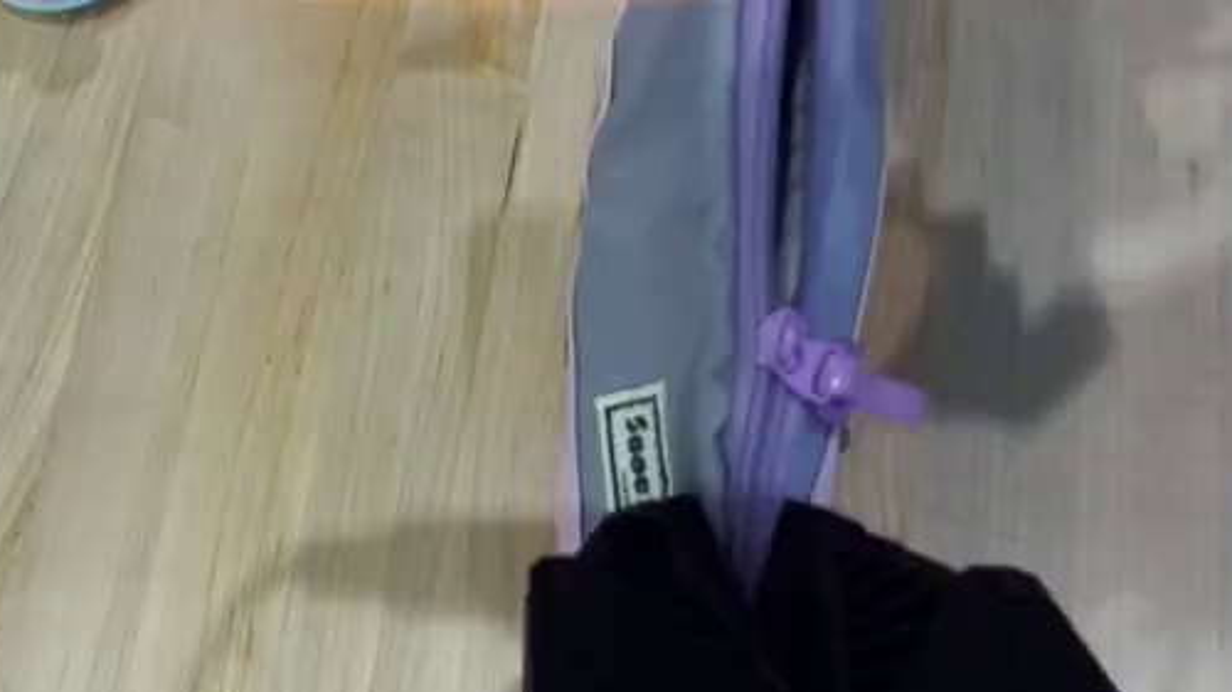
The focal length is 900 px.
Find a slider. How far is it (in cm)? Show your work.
Position in the image: (826, 378)
Edges: (814, 414), (855, 350)
Size in the image = sqrt((855 - 814)**2 + (414 - 350)**2) = 76 px
True size ~ 1.5 cm
Depth = focal length * true size / size in the image = 900 * 1.5 / 76 = 17.8 cm
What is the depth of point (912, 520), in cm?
26.6
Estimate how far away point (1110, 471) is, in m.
0.263
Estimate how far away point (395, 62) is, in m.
0.311
